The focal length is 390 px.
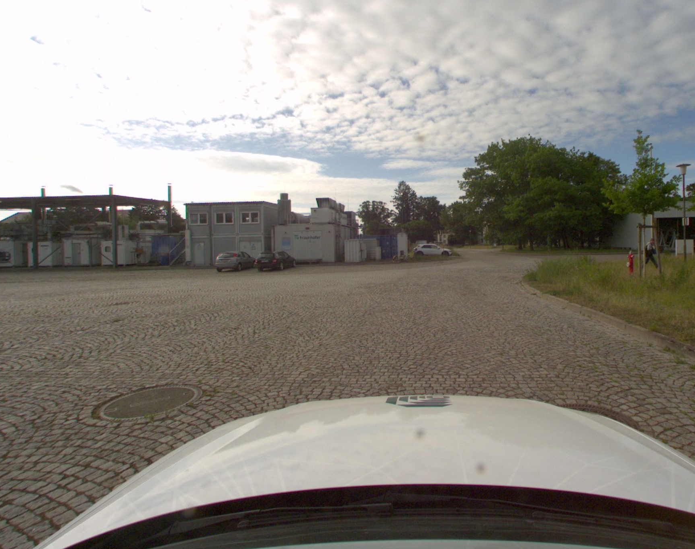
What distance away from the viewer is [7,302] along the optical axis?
14355 millimetres

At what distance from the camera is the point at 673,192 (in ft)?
37.6

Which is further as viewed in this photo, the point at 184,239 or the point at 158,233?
the point at 158,233

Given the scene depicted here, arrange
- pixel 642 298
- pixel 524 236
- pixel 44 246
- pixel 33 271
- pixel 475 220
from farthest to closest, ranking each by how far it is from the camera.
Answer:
pixel 475 220
pixel 524 236
pixel 44 246
pixel 33 271
pixel 642 298

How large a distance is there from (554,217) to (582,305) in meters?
37.8

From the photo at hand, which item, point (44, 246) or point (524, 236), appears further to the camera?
point (524, 236)

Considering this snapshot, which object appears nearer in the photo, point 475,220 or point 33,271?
point 33,271

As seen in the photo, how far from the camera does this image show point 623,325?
650cm

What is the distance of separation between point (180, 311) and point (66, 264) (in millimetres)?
41604

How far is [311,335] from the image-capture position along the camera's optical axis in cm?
714

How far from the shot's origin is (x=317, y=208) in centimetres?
3640

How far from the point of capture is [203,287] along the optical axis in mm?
16447

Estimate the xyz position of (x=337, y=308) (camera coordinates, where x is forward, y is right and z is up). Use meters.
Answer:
(10.05, -0.17, -0.83)

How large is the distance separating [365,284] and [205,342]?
9.48m

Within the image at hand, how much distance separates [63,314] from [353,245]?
26473 mm

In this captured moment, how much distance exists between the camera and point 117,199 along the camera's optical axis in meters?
44.2

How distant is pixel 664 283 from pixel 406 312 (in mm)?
7704

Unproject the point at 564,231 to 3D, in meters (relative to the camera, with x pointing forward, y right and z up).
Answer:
(51.43, 31.20, 6.00)

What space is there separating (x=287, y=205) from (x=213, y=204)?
21.9 feet

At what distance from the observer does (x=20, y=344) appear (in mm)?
7426

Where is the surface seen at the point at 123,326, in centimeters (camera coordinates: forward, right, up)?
(856, -426, -97)

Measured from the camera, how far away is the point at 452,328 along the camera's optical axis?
7.05 meters

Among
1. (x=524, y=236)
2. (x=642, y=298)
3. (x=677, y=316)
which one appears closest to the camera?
(x=677, y=316)
